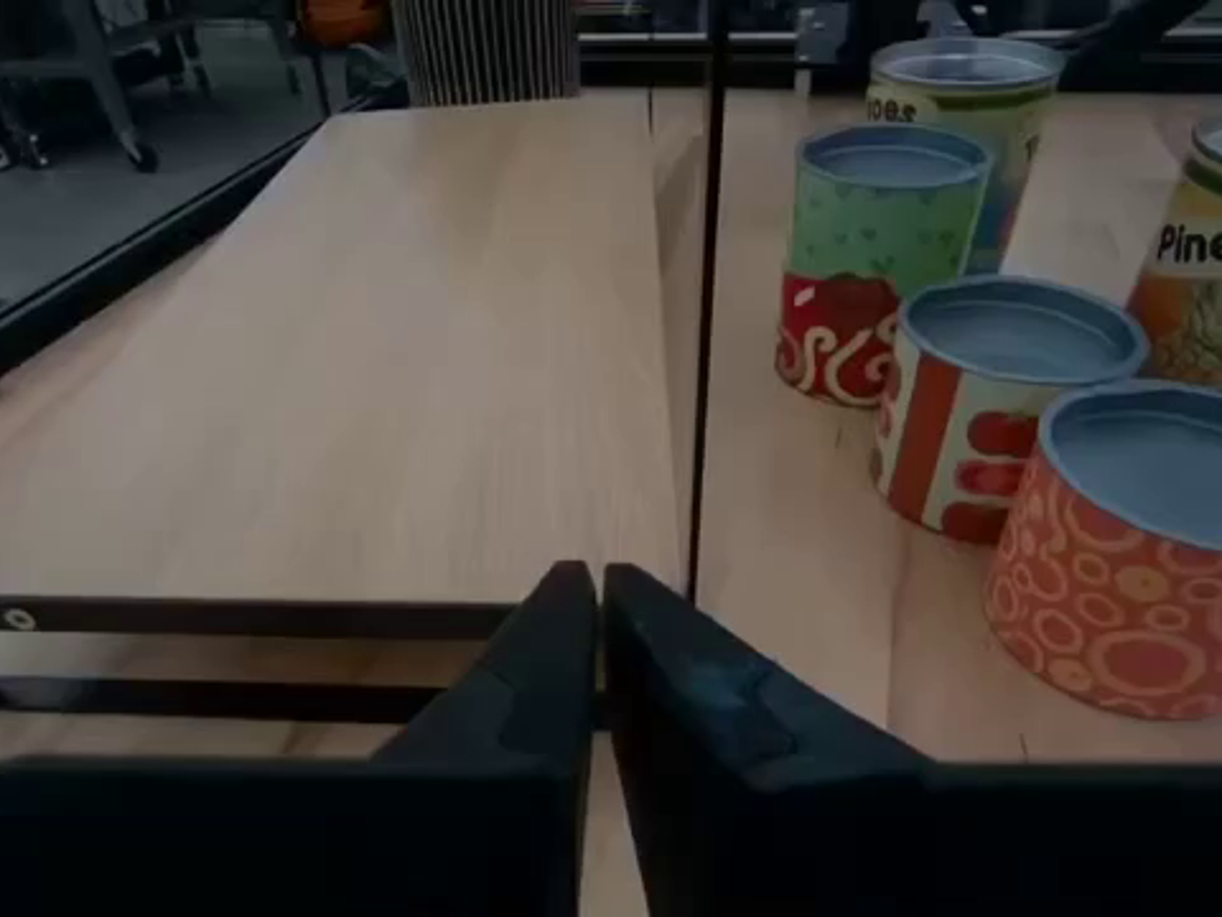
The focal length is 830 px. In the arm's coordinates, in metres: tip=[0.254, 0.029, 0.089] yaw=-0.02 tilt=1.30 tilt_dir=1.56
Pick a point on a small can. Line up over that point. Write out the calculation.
Small can: at (912, 189)
Going straight down, the gripper lands at: (611, 835)
Error right in the image ≈ 0.107 m
Error up in the image ≈ 0.175 m
Image right, in the arm's axes = (cos(yaw), sin(yaw)) = (cos(-0.02), sin(-0.02)) = (1.000, -0.020)
Image up, in the arm's axes = (-sin(yaw), cos(yaw)) = (0.020, 1.000)
Move = error right × image right + error up × image up = 0.107 × (1.000, -0.020) + 0.175 × (0.020, 1.000) = (0.111, 0.173) m
Target = tip + move = (0.254, 0.029) + (0.111, 0.173) = (0.365, 0.202) m
Distance to move = √(0.111² + 0.173²) = 0.206 m
Lined up before the move (within 0.02 m)? 0.206 ≥ 0.02, so no
